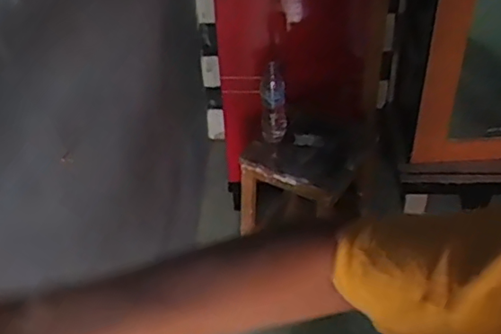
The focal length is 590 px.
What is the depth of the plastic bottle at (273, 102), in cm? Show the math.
Endpoints: (271, 61), (274, 143)
Actual size: about 21.9 cm
Apparent size = sqrt((274 - 271)^2 + (143 - 61)^2) = 82 px
Depth = focal length * actual size / apparent size = 590 * 21.9 / 82 = 157.6 cm
